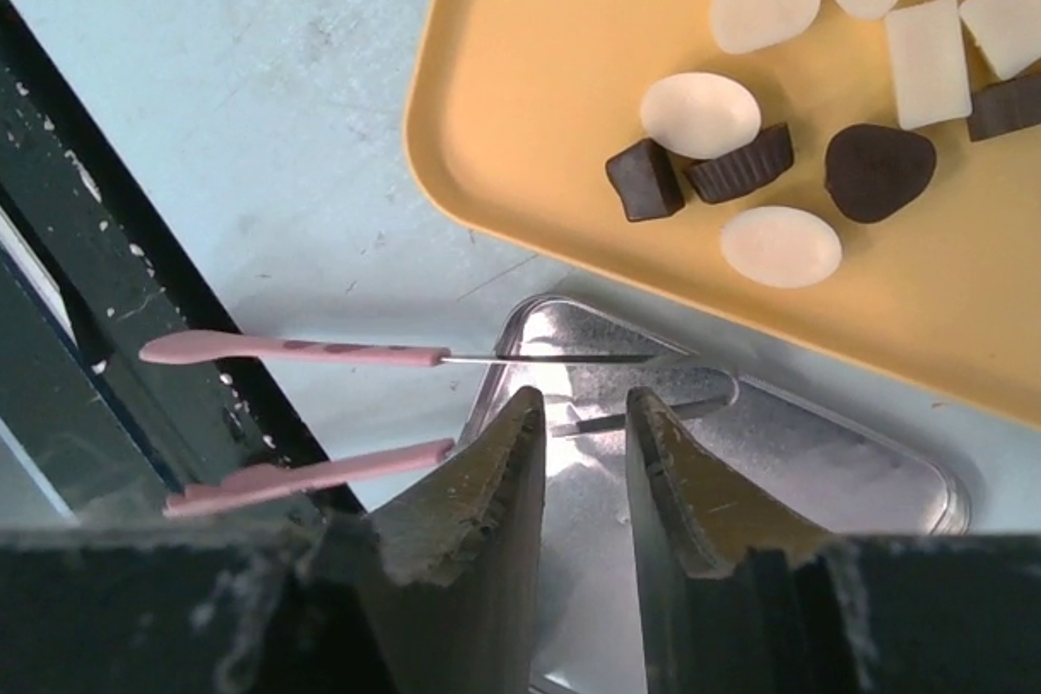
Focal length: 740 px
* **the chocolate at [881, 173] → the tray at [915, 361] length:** 7.2 centimeters
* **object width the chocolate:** 3.3 centimeters
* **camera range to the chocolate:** 23.4 centimeters
